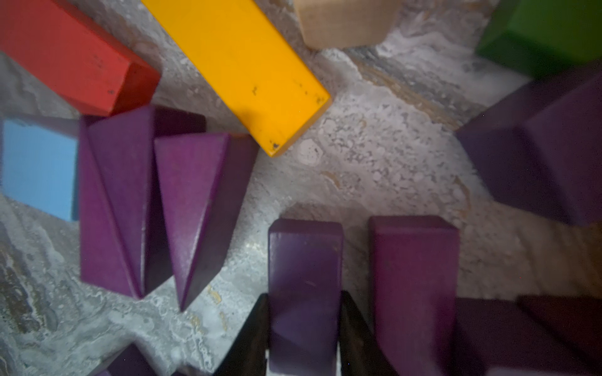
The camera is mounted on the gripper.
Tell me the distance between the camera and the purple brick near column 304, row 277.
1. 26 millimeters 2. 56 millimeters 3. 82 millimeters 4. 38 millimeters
3

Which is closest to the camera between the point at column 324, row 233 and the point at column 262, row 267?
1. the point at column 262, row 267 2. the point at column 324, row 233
2

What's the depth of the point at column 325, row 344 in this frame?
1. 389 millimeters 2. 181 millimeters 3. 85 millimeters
3

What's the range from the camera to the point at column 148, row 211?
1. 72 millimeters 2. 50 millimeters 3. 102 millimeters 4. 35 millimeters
1

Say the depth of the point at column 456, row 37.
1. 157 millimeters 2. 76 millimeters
2

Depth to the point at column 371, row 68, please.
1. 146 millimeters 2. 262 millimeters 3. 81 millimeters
3

